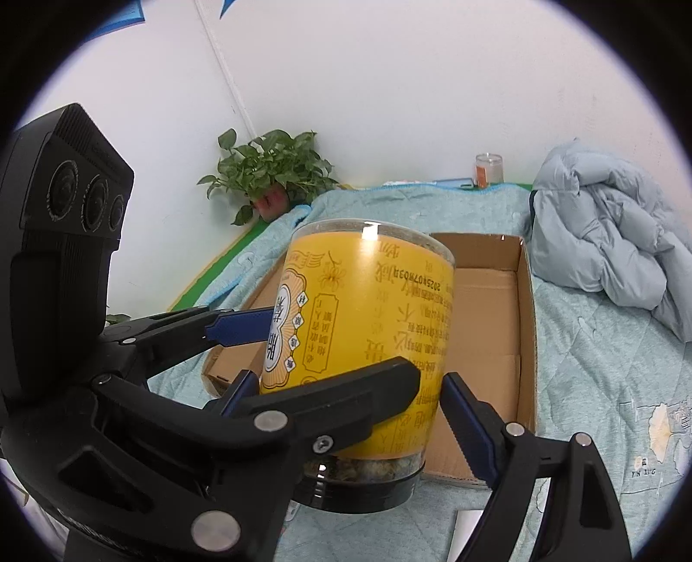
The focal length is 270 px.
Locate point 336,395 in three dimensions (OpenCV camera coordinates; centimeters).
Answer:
(-0.3, 2.6, 6.9)

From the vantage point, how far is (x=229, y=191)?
92.4 cm

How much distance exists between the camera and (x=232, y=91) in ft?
2.561

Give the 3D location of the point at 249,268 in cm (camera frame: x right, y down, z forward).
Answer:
(-25.2, -7.7, 65.3)

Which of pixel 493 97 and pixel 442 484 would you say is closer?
pixel 442 484

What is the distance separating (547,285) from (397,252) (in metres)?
0.416

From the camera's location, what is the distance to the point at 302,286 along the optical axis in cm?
10.3

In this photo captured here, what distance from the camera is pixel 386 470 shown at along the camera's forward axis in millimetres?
86

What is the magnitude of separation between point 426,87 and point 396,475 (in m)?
0.903

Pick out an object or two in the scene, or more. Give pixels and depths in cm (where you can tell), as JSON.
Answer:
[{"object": "glass candle", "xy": [489, 170]}, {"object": "potted plant", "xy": [273, 173], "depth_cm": 77.4}, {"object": "box", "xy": [489, 311], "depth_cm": 36.0}]

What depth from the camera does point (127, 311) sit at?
62.7 cm

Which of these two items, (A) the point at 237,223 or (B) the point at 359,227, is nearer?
(B) the point at 359,227

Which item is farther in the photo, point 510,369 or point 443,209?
point 443,209

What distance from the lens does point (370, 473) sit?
83 millimetres

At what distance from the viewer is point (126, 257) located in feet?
1.996

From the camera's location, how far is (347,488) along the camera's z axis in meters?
0.080

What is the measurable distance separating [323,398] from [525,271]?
14.27 inches

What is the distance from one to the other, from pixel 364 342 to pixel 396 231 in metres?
0.045
